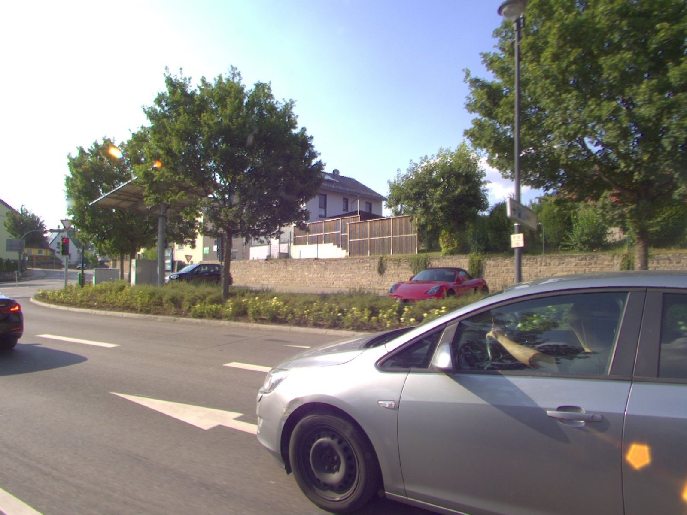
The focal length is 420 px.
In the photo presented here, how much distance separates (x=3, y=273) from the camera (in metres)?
51.1

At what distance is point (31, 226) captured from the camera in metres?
55.0

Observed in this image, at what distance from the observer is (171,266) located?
169 ft

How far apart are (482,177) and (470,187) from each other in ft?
3.45

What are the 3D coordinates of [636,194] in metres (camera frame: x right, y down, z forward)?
(6.66, -1.39, 9.89)

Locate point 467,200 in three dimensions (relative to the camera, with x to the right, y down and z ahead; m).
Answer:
(6.96, -3.08, 23.98)

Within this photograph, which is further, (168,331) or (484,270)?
(484,270)

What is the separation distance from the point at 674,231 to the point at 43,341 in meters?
21.6

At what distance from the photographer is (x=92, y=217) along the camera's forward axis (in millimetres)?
18809

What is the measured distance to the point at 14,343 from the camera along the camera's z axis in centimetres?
774

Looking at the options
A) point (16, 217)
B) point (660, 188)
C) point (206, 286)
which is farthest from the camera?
point (16, 217)

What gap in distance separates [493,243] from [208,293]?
1512cm

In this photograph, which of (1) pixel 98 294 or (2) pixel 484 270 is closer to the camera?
(1) pixel 98 294

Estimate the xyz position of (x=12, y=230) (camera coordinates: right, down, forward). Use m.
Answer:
(-44.37, -3.50, 54.99)

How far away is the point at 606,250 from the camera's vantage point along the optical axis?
1947cm

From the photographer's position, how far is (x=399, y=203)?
26.0m

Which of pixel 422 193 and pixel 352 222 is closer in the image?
pixel 422 193

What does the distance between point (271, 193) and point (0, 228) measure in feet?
229

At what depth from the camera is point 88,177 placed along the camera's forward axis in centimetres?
1902

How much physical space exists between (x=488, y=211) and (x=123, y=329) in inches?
856

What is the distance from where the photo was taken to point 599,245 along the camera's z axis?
1967 cm

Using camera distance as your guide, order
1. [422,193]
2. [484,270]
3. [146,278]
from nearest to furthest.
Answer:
[146,278] → [484,270] → [422,193]

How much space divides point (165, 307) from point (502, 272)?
50.9 feet
